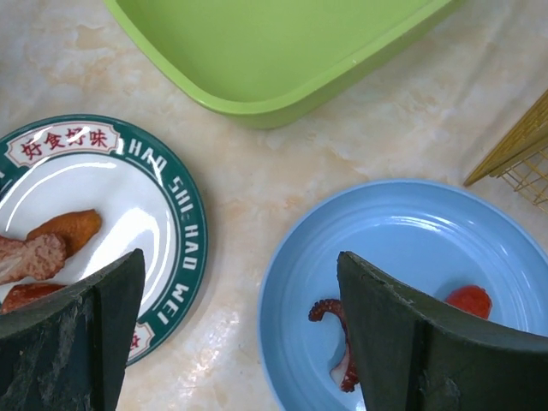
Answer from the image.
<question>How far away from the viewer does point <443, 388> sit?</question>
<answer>7.1 cm</answer>
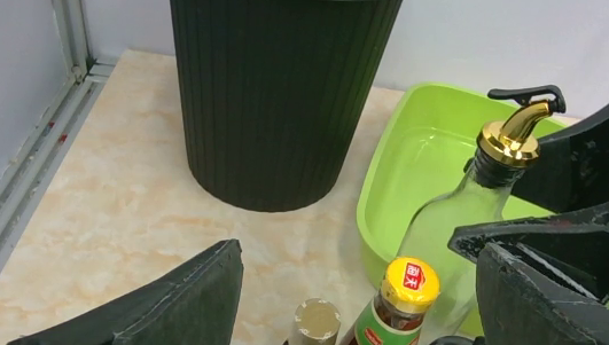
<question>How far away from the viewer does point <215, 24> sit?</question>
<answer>41.4 cm</answer>
